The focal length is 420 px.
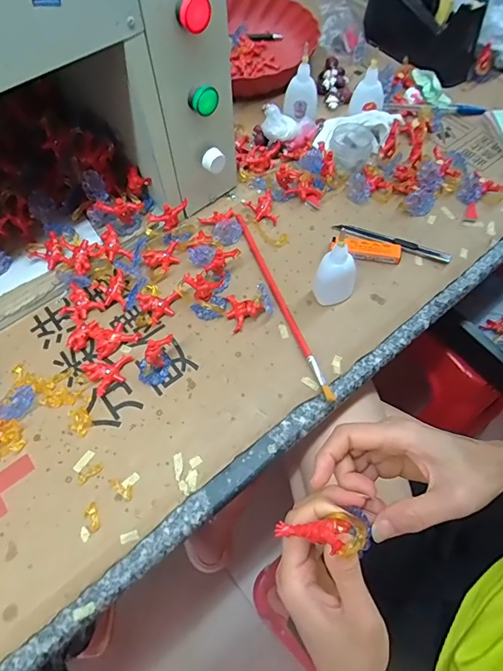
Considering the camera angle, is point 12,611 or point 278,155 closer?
point 12,611

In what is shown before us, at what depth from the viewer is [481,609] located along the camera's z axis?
1.210 ft

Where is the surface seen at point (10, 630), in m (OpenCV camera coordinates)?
(-0.192, 0.234, 0.337)

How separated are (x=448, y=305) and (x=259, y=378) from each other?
238 millimetres

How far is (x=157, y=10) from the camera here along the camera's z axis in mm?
347

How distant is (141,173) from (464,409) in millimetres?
705

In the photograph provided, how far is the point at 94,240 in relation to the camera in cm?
51.0

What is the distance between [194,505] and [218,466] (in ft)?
0.130

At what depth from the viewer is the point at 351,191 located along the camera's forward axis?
0.546m

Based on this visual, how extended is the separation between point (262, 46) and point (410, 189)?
39.2 cm

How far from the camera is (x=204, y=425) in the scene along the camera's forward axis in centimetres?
41.4

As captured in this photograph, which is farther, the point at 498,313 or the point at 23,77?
the point at 498,313

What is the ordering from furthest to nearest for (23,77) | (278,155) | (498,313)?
(498,313) > (278,155) > (23,77)

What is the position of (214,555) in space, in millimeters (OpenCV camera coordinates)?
(-76, 451, 872)

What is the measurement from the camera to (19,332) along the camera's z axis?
1.540ft

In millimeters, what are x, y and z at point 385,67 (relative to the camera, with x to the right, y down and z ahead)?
(215, -431, 684)

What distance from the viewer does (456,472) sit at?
27.5cm

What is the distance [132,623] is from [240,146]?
0.966m

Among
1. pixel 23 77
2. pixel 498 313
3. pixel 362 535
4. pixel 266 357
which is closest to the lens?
pixel 362 535

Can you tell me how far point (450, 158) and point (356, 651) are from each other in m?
0.550

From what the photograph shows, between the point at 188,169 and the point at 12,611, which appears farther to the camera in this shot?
the point at 188,169

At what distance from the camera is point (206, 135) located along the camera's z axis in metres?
0.477

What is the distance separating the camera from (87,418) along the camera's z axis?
41.2 centimetres
